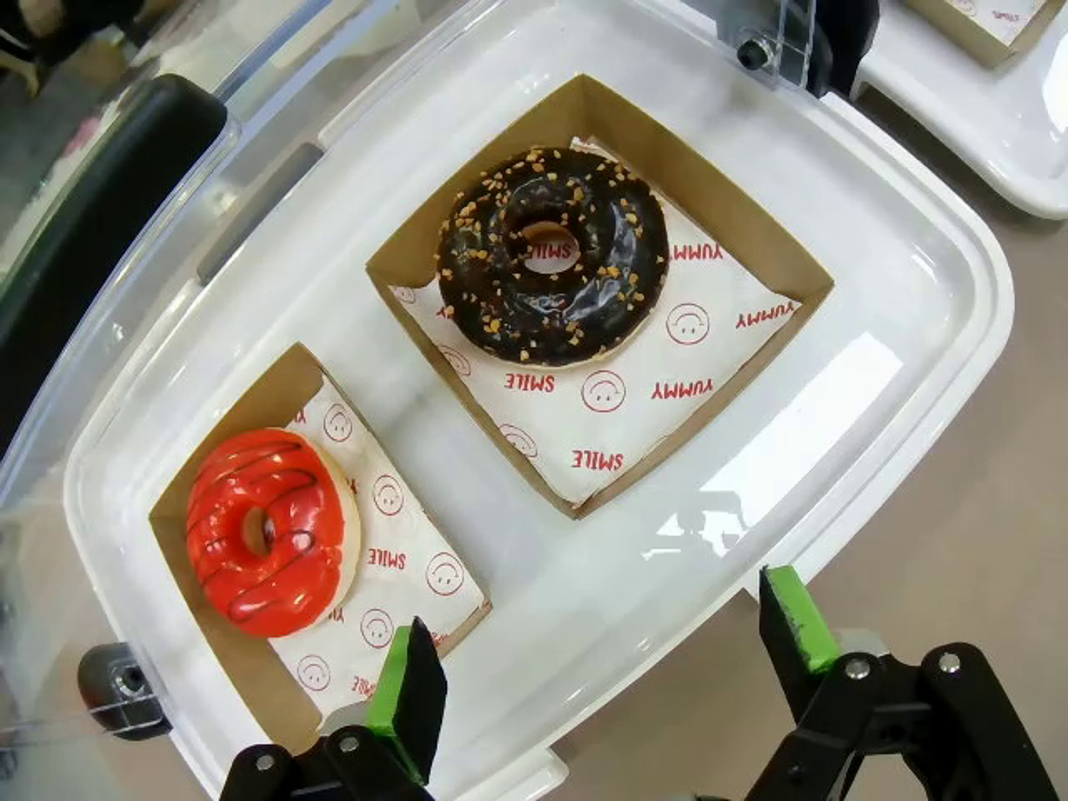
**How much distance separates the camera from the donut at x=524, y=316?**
22.5 cm

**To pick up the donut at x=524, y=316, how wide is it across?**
9.1 cm

